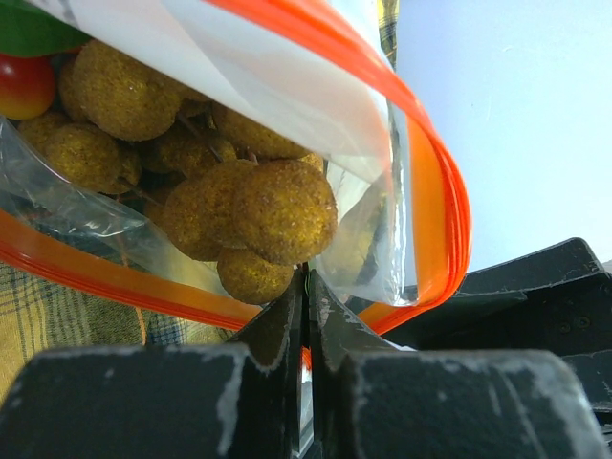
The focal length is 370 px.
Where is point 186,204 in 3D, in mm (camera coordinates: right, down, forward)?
(-41, -8, 123)

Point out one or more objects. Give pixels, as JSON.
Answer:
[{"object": "orange zip strip", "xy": [436, 171]}]

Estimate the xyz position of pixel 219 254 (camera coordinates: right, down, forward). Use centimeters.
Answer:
(-3.2, 0.9, 13.0)

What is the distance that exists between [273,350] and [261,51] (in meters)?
0.072

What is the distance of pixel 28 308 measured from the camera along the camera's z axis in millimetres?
138

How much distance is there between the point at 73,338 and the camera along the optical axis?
0.154m

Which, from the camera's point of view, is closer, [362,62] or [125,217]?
[362,62]

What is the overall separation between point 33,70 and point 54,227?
0.058 metres

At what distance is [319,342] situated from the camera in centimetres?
8.1

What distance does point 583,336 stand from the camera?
0.160m

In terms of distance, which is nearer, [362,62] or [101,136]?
[362,62]

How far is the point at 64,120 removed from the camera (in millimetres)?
134

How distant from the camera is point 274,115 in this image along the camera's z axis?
106 mm

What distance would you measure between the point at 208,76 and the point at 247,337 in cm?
6.6

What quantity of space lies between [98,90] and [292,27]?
6.5 cm

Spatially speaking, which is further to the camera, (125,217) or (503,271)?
(503,271)

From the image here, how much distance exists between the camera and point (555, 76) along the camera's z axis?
63.6 cm

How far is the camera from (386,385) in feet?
0.104
